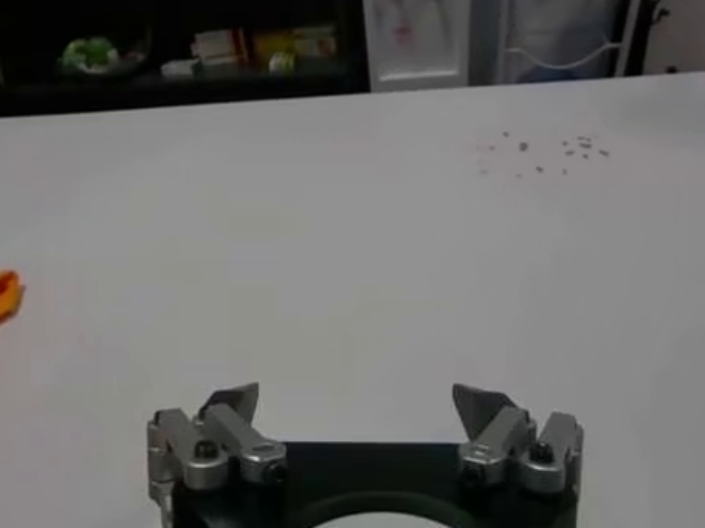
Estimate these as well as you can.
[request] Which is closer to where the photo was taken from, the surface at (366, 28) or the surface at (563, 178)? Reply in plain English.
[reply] The surface at (563, 178) is closer to the camera.
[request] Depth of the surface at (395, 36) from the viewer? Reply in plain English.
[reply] About 5.0 ft from the camera.
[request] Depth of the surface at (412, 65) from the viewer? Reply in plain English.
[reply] Around 5.1 ft.
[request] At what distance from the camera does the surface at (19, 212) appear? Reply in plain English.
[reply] The depth is 1.7 ft.
